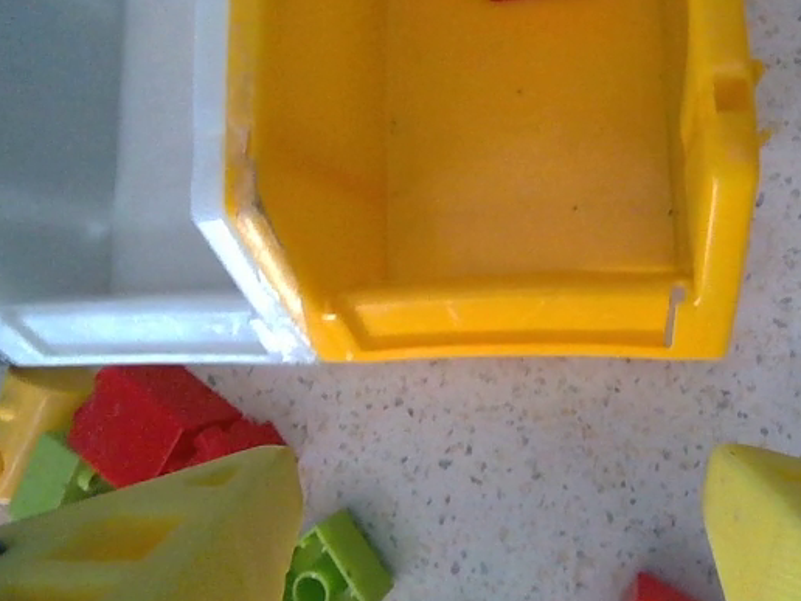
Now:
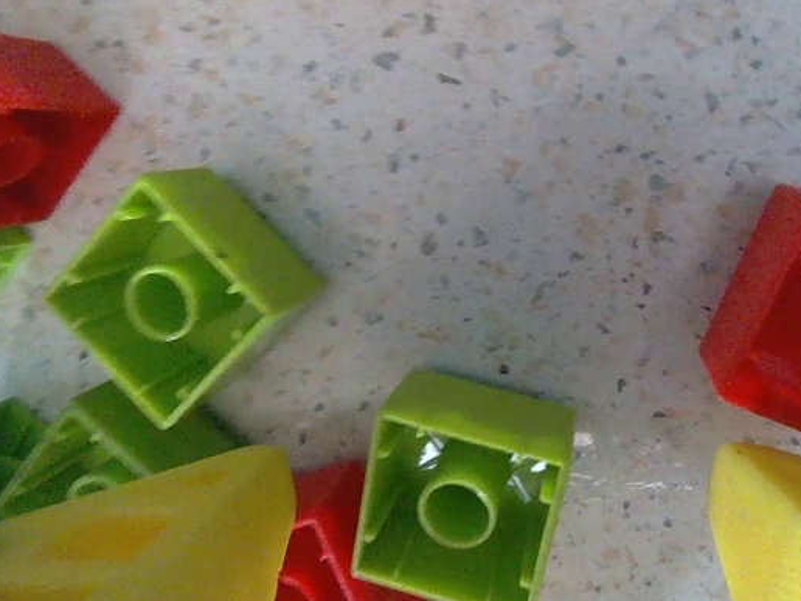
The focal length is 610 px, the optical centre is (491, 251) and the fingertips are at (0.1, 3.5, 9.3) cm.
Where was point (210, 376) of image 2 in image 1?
out of view
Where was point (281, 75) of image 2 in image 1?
[388, 461]
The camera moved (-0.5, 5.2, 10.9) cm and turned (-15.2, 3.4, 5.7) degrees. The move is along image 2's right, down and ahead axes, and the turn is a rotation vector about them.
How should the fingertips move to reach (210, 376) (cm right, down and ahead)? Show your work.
Match in image 1: out of view, so can't triangulate
Depth ≈ 10.0 cm
Right of the camera = (x - centre x) * depth / focal length = (210 - 491) * 10.0 / 610 = -4.6 cm
Down from the camera = (y - centre y) * depth / focal length = (376 - 251) * 10.0 / 610 = 2.0 cm
Offset = (right, down, depth) - fingertips = (-4.6, 2.0, 10.0) - (0.1, 3.5, 9.3) = (-4.7, -1.5, 0.7) cm
Is that point where the fingertips would close? maybe
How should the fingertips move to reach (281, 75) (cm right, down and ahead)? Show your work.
Match in image 1: (388, 461)
Lens distortion: small
Corrected for the turn = (388, 461) rotated by (15.2, -3.4, -5.7) degrees = (370, 303)
Shift in y = 303 - 75 = 228 px
Pixels from centre = 303 - 251 = 52 px
Depth = (focal length * move down - pixels from centre * move ahead) / shift = (610 * 5.2 - 52 * 10.9) / 228 = (3172 - 566.8) / 228 = 2605.2 / 228 = 11.4 cm
Right of the camera = (x - centre x) * depth / focal length = (281 - 491) * 11.4 / 610 = -3.9 cm
Down from the camera = (y - centre y) * depth / focal length = (75 - 251) * 11.4 / 610 = -3.3 cm
Offset = (right, down, depth) - fingertips = (-3.9, -3.3, 11.4) - (0.1, 3.5, 9.3) = (-4.0, -6.8, 2.1) cm
Is that point where the fingertips would close? no
